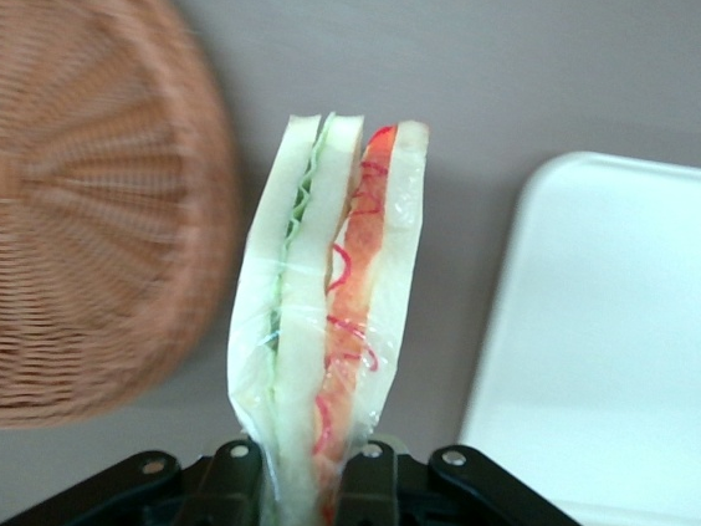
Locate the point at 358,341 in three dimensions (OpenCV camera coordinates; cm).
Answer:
(0.2, 2.0, 12.1)

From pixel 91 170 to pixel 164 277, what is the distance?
0.074m

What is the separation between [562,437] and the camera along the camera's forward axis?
1.109 feet

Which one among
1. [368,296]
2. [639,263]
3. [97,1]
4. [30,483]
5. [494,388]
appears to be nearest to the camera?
[368,296]

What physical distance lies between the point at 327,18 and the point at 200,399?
25.8 centimetres

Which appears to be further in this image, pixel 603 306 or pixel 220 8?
pixel 603 306

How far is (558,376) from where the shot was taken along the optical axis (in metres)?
0.323

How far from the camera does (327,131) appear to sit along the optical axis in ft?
0.512

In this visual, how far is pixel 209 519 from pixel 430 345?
245 mm

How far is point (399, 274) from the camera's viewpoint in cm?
12.9

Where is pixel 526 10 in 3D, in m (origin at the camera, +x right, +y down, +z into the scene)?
(0.095, -0.136, 0.257)

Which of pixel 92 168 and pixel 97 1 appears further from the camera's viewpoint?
pixel 92 168

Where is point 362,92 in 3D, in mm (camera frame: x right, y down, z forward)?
(7, -96, 271)

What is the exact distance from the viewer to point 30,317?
0.309m

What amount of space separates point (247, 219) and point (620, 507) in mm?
338

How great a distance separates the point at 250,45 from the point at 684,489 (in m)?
0.417

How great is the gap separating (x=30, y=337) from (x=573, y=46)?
376 mm

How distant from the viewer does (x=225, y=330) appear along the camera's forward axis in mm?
317

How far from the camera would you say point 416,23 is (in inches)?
10.24

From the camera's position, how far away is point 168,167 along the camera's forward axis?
27.3 cm

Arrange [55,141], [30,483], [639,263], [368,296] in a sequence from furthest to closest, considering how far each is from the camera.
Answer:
[30,483], [639,263], [55,141], [368,296]

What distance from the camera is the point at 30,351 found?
30.9 cm

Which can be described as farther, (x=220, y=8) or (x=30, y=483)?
(x=30, y=483)
